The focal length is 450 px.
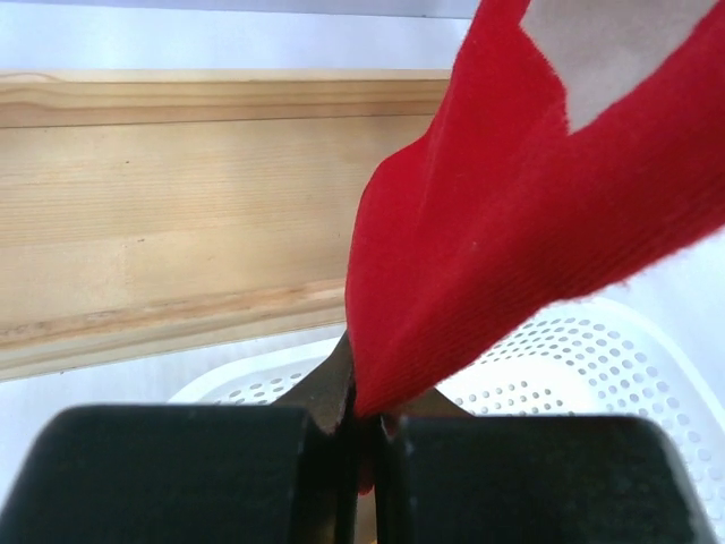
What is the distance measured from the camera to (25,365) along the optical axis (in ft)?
0.888

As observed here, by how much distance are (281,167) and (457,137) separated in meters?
0.339

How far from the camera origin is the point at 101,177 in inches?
14.40

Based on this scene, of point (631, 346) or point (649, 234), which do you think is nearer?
point (649, 234)

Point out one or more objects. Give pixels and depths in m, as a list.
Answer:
- vertical red sock (510, 227): 0.070 m

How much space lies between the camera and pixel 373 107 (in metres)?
0.456

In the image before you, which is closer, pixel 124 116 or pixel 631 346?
pixel 631 346

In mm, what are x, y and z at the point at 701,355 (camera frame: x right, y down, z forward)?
(312, 76, 410)

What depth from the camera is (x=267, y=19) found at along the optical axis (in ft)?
1.710

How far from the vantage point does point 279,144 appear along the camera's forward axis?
0.422 metres

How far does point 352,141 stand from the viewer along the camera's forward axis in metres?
0.444

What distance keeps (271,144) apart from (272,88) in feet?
0.162

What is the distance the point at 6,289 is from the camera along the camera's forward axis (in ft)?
1.009

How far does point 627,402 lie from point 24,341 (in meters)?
0.405

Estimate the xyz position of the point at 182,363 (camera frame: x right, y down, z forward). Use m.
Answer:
(-0.132, 0.063, 0.313)

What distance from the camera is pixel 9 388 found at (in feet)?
0.925

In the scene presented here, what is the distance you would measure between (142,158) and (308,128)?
155mm

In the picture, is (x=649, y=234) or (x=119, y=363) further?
(x=119, y=363)
